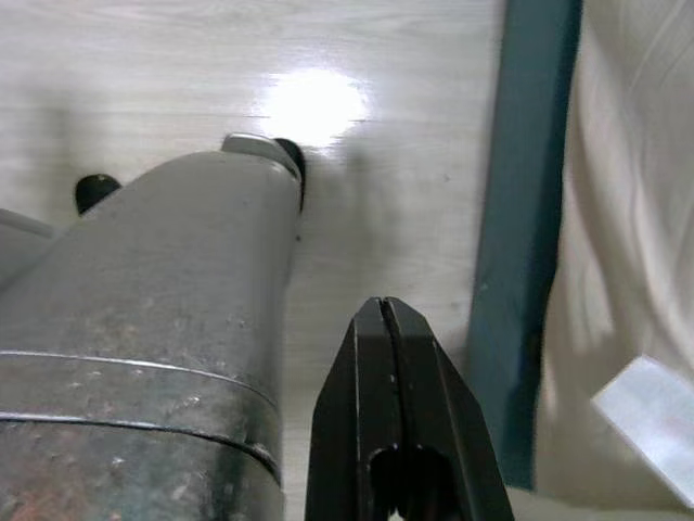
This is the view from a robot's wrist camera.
How much more depth does point (441, 105) have than point (605, 96) (inches)? Round it. 10 inches farther.
Figure out whether point (360, 114) or point (99, 334) is nearer the camera. That's point (99, 334).
How far off is point (233, 399) from whoever took this picture (inches)? Round it. Looks like 4 inches.
At what distance from the camera does point (16, 182) appear (inches)? Round it. Approximately 23 inches.
please estimate depth for point (240, 47)
[inches] Round it. That's 21 inches.
